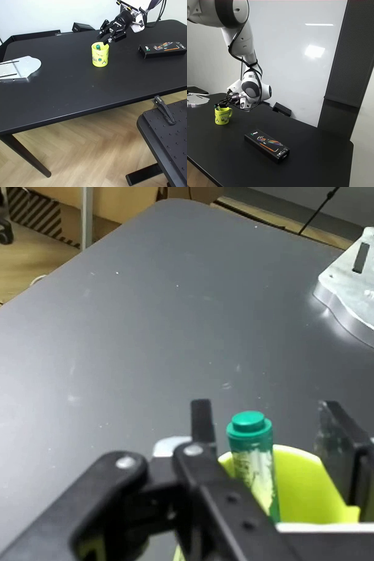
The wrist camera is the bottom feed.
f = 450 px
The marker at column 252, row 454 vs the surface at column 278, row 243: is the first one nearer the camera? yes
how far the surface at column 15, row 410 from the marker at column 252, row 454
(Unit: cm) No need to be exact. 22cm
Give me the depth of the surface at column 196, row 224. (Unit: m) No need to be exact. 0.61m
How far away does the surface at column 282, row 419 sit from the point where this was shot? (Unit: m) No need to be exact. 0.37m
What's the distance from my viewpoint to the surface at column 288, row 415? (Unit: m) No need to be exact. 0.37m
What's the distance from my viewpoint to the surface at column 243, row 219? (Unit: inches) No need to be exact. 25in
